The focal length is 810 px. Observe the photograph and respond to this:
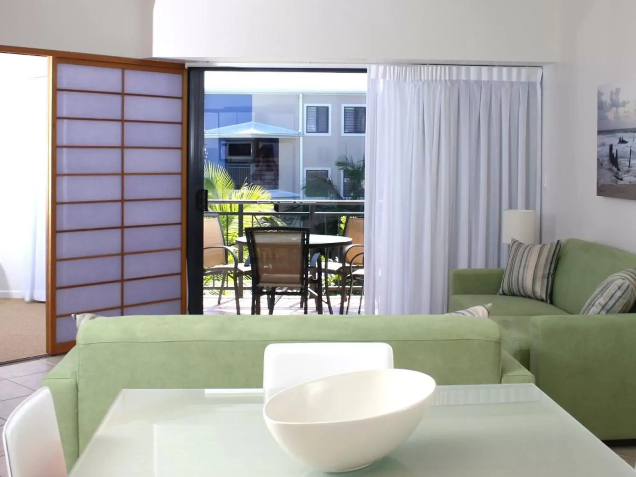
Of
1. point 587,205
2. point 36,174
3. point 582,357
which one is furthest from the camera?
point 36,174

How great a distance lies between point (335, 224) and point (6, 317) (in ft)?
9.44

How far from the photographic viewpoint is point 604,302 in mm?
3756

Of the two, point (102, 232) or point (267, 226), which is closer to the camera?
point (102, 232)

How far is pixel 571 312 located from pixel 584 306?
75 cm

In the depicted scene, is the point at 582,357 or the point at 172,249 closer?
the point at 582,357

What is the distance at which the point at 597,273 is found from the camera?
444 cm

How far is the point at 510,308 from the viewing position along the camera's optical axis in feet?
15.4

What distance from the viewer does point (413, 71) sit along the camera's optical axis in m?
6.03

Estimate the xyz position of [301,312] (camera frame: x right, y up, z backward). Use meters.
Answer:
(-0.14, -0.65, -7.03)

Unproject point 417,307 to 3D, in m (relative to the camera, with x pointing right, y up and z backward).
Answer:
(0.77, -0.53, -6.18)

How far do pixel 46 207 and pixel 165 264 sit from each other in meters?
0.99

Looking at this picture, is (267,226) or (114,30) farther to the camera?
(267,226)

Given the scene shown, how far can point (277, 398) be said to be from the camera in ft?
5.59

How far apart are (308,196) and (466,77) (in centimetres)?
199

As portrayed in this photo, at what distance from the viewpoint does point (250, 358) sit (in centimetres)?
271

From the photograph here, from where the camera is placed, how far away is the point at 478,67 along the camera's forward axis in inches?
237

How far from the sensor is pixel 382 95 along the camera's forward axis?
6081 mm

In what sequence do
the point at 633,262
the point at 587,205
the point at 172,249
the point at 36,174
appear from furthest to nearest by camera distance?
the point at 36,174 > the point at 172,249 > the point at 587,205 > the point at 633,262

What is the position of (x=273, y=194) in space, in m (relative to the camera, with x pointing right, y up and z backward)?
(-0.40, 0.40, -7.36)

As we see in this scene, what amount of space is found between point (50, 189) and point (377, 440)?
452cm

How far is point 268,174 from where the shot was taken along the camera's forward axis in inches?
289

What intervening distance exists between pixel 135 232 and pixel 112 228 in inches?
7.2
